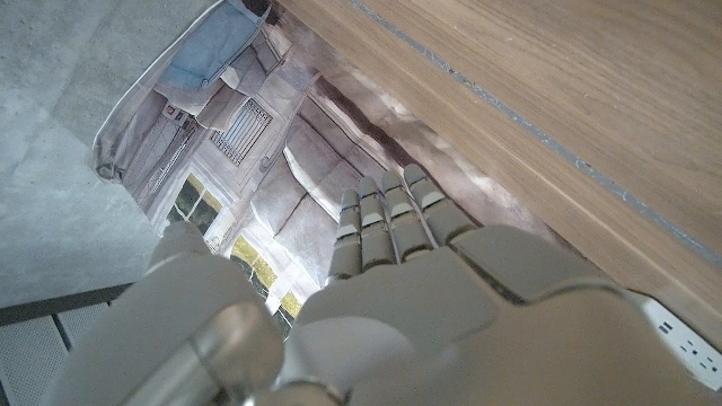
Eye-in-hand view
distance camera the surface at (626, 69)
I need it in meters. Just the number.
0.180
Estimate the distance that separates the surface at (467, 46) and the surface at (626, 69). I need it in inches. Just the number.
5.9
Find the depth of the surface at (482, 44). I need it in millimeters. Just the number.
267
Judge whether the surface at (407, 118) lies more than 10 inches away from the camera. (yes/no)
Yes
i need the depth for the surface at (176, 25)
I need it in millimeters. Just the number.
821
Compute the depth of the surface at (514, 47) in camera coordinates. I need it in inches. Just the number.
9.4
